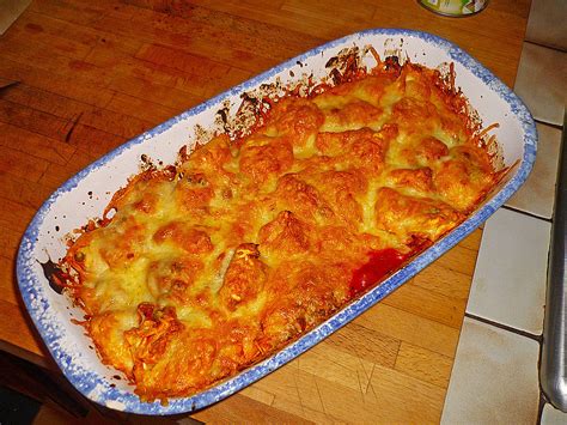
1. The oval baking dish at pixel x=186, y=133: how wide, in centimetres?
18.6 centimetres
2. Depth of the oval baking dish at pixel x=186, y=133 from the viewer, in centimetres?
64.2 centimetres
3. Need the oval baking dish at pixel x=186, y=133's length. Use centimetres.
37.0 centimetres
